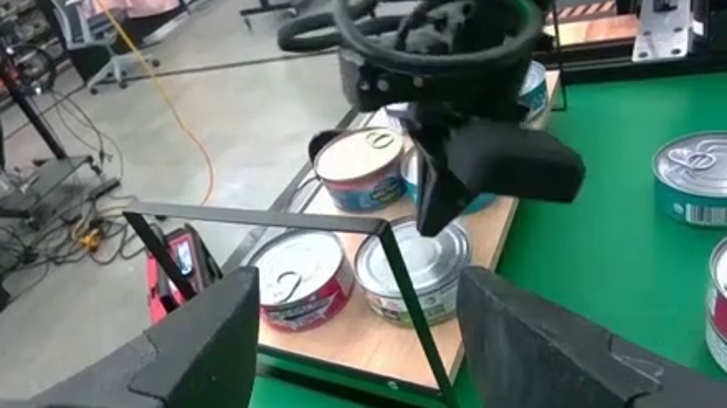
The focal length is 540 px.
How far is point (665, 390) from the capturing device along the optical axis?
62mm

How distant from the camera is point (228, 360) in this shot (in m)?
0.08

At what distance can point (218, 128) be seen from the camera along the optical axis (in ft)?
10.02

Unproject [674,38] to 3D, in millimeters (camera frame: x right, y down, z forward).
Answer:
(341, -182, 616)

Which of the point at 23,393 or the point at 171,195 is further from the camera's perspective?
the point at 171,195

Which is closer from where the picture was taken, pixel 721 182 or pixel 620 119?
pixel 721 182

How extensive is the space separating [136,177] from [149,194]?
291mm

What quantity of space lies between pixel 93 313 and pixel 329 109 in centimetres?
148.9

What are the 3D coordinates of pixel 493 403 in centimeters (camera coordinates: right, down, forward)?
(2.1, 3.3, 9.2)

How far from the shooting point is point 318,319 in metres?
0.40

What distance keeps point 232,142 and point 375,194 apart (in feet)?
8.21

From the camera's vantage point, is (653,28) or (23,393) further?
(23,393)

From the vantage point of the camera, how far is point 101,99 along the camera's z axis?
4.29m

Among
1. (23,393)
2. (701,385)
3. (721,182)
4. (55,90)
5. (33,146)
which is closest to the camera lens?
(701,385)

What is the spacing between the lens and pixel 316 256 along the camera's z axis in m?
0.42

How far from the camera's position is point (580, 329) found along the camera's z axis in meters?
0.08

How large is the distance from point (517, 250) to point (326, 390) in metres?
0.20

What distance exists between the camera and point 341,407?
1.301 ft

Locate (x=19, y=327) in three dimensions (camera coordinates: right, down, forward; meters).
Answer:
(-1.449, 0.524, 2.117)

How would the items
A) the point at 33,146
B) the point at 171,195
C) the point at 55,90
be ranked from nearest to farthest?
1. the point at 171,195
2. the point at 33,146
3. the point at 55,90

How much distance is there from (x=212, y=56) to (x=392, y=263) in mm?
4294

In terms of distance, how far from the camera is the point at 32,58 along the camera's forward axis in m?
4.20

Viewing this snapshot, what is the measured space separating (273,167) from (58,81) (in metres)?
3.44
